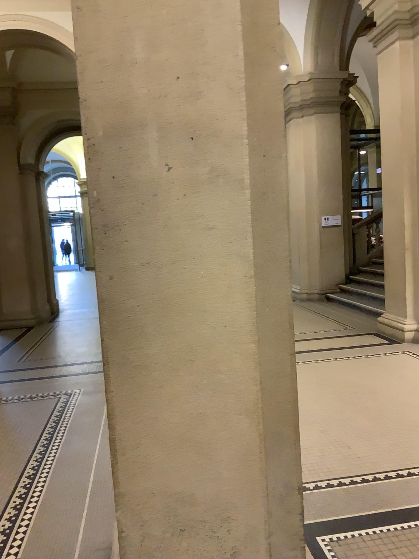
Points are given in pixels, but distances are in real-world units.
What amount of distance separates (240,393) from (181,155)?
84 centimetres

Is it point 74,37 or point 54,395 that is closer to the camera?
point 74,37

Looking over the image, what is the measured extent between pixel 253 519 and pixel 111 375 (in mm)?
737

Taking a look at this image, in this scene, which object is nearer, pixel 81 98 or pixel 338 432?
pixel 81 98

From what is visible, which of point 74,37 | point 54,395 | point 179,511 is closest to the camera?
point 74,37

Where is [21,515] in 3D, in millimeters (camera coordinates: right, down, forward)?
(-1107, 1434, 2760)

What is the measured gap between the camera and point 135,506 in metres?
1.61

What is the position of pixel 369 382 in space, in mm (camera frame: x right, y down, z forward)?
(1570, 1065, 4559)

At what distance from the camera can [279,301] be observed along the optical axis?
1774 millimetres

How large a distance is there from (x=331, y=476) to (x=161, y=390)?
6.21 ft

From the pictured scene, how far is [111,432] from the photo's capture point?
61.8 inches

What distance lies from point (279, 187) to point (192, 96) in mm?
463

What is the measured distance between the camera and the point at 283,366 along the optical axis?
182cm

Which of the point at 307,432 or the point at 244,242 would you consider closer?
the point at 244,242

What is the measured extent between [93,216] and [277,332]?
0.80 m

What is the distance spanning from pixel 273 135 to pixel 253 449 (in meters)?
1.15

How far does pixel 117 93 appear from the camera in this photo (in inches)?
58.7

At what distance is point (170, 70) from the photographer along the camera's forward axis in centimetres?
151

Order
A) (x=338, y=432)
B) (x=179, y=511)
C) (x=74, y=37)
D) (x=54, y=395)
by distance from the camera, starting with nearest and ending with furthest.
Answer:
1. (x=74, y=37)
2. (x=179, y=511)
3. (x=338, y=432)
4. (x=54, y=395)

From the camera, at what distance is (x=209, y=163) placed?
5.08 ft

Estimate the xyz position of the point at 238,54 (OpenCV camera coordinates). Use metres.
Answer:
(0.10, -0.74, 1.58)

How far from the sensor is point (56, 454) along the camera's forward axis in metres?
3.54

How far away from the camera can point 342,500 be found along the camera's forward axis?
8.91ft
